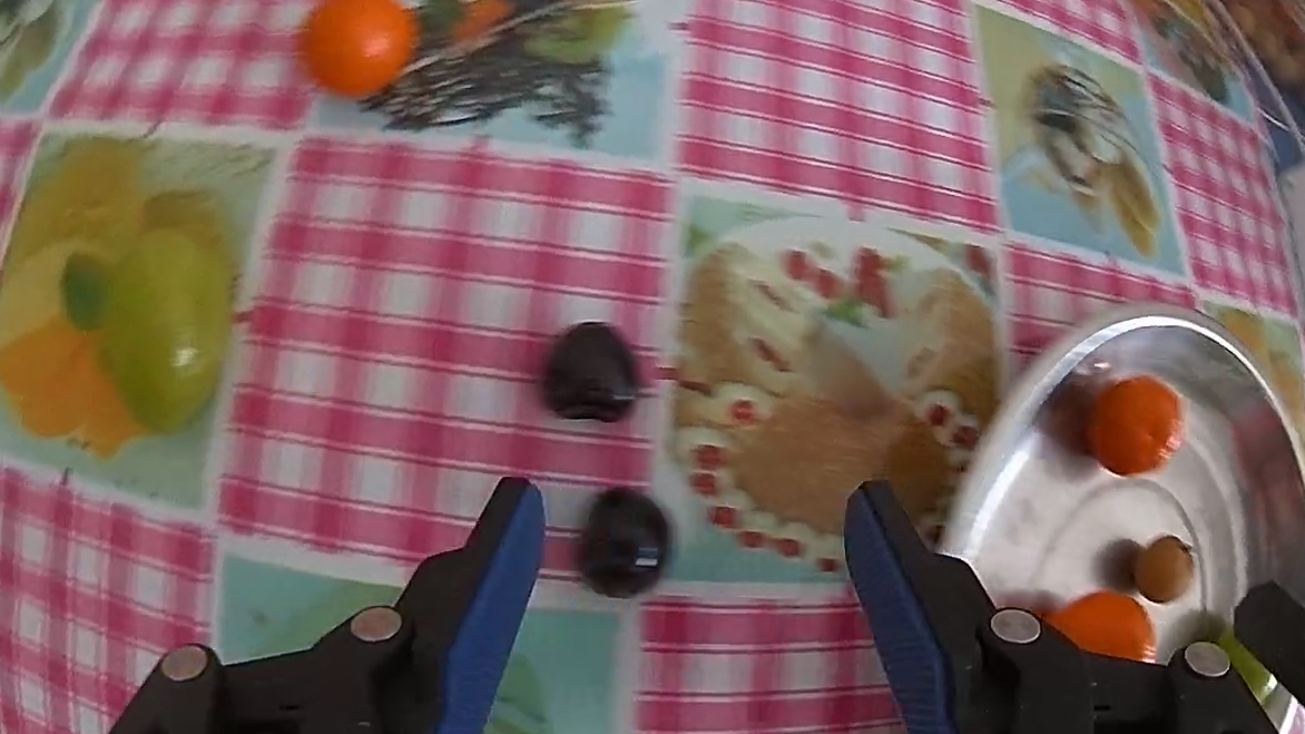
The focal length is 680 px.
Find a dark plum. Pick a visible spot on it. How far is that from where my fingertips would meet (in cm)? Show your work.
Where the fingertips would meet: pixel (686, 489), depth ≈ 13.1 cm
Dark plum: pixel (624, 542), depth ≈ 15.5 cm
Ahead = object depth - fingertip depth = 15.5 - 13.1 = 2.4 cm
Right of the fingertips ≈ -1.5 cm
Down from the fingertips ≈ 2.0 cm
Total distance = √(ahead² + right² + down²) = √(2.4² + (-1.5)² + 2.0²) = 3.5 cm
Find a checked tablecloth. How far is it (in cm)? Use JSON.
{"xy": [477, 242], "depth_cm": 19.1}
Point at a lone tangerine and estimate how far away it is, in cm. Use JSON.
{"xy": [356, 38], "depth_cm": 17.2}
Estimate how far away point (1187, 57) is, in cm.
30.8
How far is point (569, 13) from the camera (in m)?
0.221
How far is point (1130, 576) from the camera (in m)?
0.207
